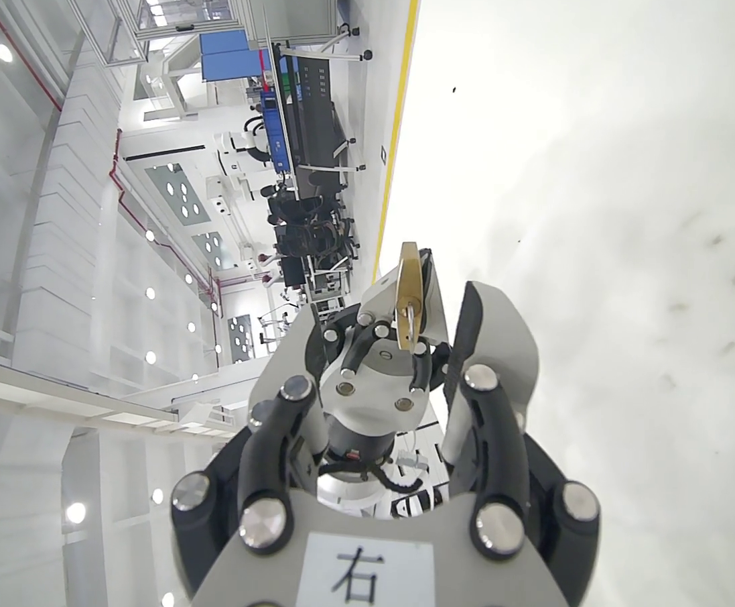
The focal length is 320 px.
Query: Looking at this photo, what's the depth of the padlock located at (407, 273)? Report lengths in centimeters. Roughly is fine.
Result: 16 centimeters
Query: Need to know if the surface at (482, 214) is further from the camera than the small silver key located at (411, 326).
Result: Yes
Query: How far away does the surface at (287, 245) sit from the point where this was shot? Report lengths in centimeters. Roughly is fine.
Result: 431 centimeters
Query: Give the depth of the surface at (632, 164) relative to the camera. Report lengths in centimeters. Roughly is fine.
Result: 15 centimeters
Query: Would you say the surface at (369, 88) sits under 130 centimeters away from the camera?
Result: No
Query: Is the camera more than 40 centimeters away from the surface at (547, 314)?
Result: No
